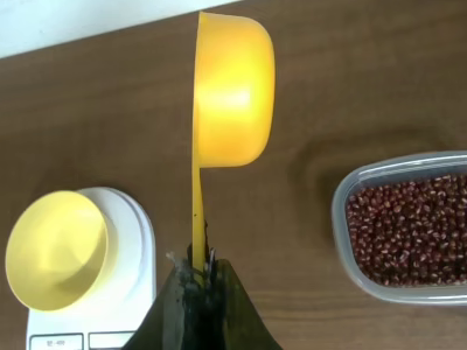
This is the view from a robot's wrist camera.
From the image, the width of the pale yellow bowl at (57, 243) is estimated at 10.5 cm.
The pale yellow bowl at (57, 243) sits 43.3 cm from the camera.
